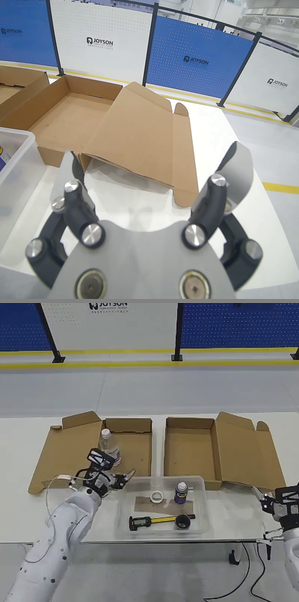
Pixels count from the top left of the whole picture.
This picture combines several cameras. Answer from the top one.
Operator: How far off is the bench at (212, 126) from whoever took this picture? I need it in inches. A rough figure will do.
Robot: The camera is 20 in from the bench at (212, 126).
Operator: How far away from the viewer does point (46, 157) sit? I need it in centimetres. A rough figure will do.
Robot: 27 cm, roughly.
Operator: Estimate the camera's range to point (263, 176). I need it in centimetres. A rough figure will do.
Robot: 140 cm.
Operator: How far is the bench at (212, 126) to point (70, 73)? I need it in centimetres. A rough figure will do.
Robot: I get 275 cm.
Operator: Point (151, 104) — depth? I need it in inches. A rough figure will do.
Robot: I'd estimate 18 in.
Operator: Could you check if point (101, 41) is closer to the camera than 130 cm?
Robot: No
